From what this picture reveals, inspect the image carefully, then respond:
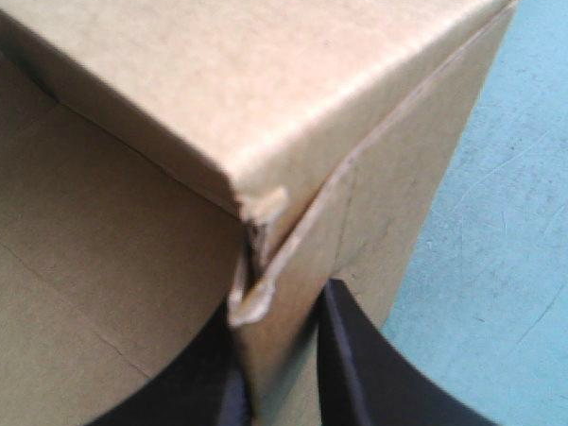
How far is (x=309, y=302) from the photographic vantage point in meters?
0.103

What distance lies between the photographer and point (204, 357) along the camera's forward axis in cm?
8.3

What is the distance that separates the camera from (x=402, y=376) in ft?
0.257

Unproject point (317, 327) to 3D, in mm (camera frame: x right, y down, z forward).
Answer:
(8, 29, 119)

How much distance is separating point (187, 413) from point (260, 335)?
2.1cm

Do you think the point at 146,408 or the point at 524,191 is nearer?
the point at 146,408

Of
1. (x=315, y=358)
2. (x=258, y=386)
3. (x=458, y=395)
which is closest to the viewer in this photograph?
(x=258, y=386)

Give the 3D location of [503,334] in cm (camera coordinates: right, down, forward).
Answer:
(11.0, 6.1, 24.1)

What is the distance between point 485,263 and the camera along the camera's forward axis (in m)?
0.260

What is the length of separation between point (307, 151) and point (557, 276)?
0.232 metres

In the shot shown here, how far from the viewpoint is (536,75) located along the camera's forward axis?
0.328m

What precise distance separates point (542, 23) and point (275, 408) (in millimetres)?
363

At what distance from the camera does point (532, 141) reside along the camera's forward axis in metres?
0.300

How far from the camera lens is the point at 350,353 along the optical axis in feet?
0.278

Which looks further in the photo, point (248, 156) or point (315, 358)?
point (315, 358)

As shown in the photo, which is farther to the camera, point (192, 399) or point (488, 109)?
point (488, 109)

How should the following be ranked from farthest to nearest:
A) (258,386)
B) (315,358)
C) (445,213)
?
1. (445,213)
2. (315,358)
3. (258,386)

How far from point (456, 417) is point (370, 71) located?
0.185 feet

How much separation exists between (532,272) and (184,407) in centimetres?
24.0

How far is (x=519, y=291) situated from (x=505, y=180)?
2.78 inches

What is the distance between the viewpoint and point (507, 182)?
0.938ft

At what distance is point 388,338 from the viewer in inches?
9.53

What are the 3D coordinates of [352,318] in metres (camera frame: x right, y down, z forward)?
(0.014, 0.022, 0.098)
